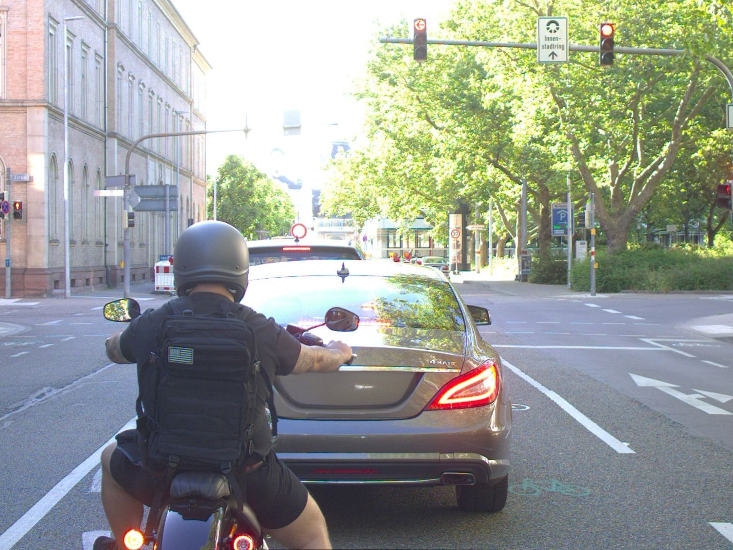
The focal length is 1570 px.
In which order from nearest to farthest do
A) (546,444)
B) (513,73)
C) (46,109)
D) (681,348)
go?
(546,444), (681,348), (46,109), (513,73)

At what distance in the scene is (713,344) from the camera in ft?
87.0

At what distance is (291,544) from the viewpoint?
536 cm

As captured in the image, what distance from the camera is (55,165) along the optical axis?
158 feet

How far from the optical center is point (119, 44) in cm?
6040

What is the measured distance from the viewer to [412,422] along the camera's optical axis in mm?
7941

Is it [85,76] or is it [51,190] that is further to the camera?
[85,76]

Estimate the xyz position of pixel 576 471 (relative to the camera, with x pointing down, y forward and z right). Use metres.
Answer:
(1.35, 10.90, 1.45)

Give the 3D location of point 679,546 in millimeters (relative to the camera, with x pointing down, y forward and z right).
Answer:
(1394, 8140, 1618)

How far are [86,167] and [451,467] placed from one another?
155 ft

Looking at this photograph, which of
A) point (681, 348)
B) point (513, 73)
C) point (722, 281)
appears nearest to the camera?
point (681, 348)

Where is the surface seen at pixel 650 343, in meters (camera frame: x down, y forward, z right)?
(1.13, 26.31, 4.75)

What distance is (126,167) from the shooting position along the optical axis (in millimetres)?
60628

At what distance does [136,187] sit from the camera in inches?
2495

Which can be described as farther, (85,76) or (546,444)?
(85,76)

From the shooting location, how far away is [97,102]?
56325 mm

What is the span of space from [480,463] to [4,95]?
48.5 metres

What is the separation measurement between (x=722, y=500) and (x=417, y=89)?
2663 inches

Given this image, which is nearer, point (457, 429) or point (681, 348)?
point (457, 429)

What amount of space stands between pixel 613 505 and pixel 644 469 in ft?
5.64

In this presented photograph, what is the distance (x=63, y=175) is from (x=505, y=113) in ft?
85.2

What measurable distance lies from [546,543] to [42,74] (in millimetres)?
42113

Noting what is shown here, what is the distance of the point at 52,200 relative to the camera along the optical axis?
4823 centimetres
